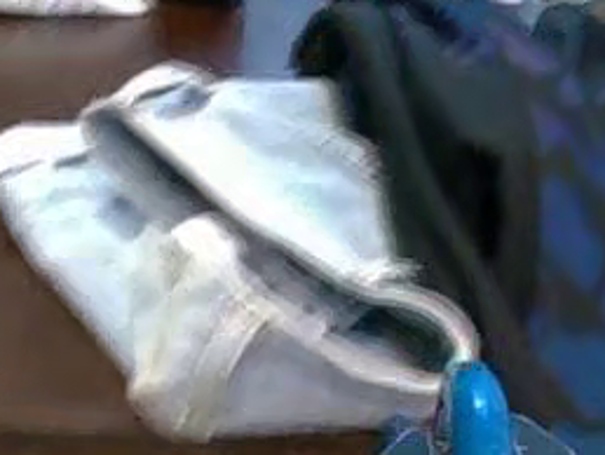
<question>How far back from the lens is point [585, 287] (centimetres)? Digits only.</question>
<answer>35.1</answer>
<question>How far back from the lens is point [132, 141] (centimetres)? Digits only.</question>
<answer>42.0</answer>
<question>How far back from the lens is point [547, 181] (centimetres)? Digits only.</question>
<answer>37.2</answer>
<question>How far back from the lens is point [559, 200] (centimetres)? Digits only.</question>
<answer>36.9</answer>
